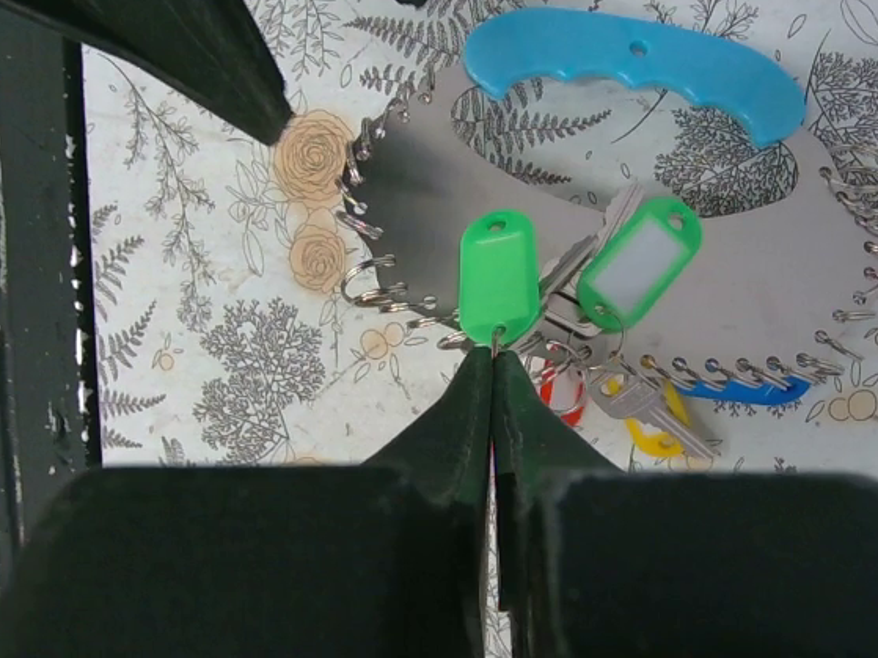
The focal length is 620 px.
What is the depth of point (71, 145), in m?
0.278
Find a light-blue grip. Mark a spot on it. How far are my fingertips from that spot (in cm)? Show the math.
Where the fingertips would meet: pixel (494, 365), depth ≈ 14.9 cm
Light-blue grip: pixel (563, 44), depth ≈ 20.6 cm
Ahead = object depth − fingertip depth = 20.6 − 14.9 = 5.7 cm
Right of the fingertips ≈ 2.3 cm
Down from the fingertips ≈ -10.0 cm
Total distance = √(ahead² + right² + down²) = √(5.7² + 2.3² + (-10.0)²) = 11.7 cm
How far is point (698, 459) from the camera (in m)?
0.229
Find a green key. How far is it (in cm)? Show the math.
Pixel: (500, 296)
Opposite edges: (460, 277), (537, 277)
Size in the image = 537 − 460 = 77 px
True size ≈ 2.1 cm
Distance = focal length × true size / size in the image = 620 × 2.1 / 77 = 16.9 cm
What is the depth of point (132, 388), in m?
0.282
